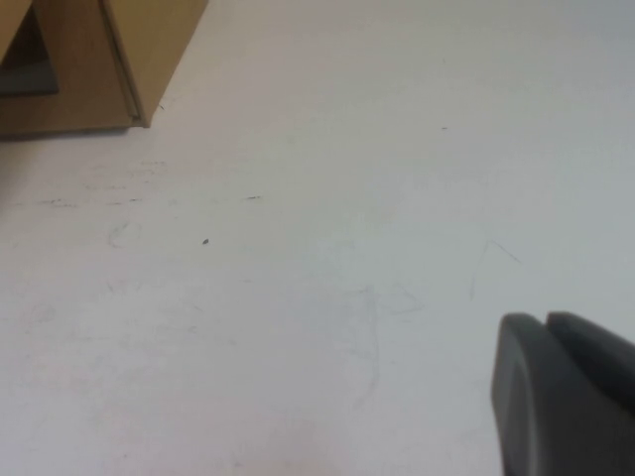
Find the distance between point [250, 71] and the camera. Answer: The range from the camera to point [250, 71] is 0.527 m.
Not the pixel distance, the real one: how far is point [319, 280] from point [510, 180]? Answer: The estimated distance from point [510, 180] to point [319, 280] is 0.145 m.
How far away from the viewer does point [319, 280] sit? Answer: The camera depth at point [319, 280] is 0.327 m.
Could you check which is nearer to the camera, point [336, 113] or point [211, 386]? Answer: Comparing point [336, 113] with point [211, 386], the nearer to the camera is point [211, 386].
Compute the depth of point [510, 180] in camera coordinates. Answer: Point [510, 180] appears at a camera distance of 0.380 m.
